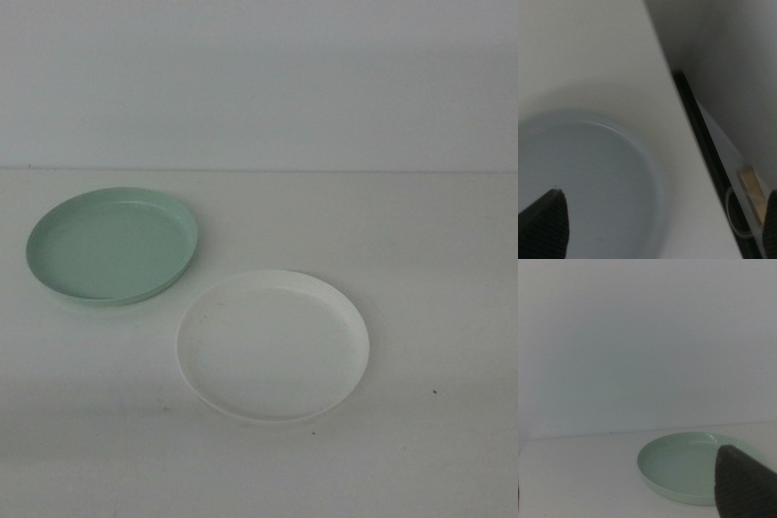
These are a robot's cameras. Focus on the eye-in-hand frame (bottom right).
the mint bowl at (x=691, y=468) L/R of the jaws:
right
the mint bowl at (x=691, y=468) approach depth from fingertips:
0.33 m
